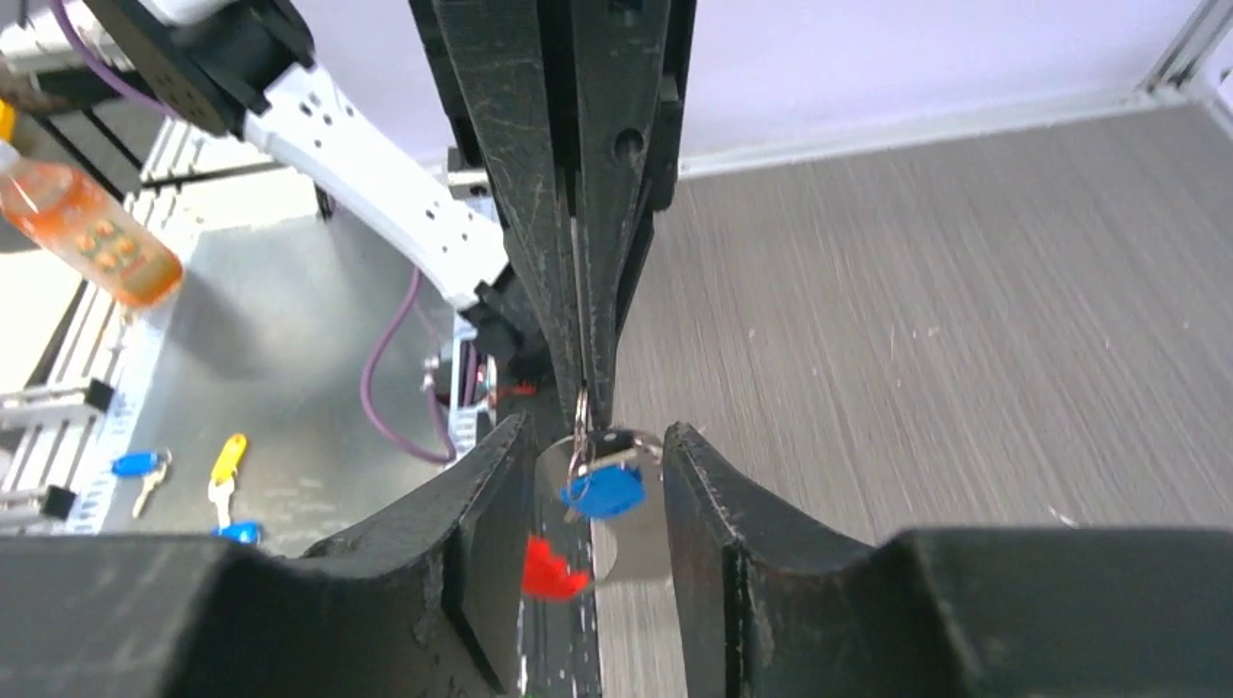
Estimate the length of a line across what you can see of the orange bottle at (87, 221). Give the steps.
Real span ≈ 7.6 cm
Endpoints: (60, 257), (108, 195)
Span in the image = √((108 - 60)² + (257 - 195)²) = 78 px
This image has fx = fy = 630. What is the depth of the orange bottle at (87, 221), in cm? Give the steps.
Depth = focal length × real span / span in the image = 630 × 7.6 / 78 = 61.4 cm
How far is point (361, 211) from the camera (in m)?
0.454
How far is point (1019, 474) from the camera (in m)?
0.508
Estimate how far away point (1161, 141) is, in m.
0.661
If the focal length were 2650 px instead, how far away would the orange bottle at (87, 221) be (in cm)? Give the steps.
Depth = focal length × real span / span in the image = 2650 × 7.6 / 78 = 258.2 cm
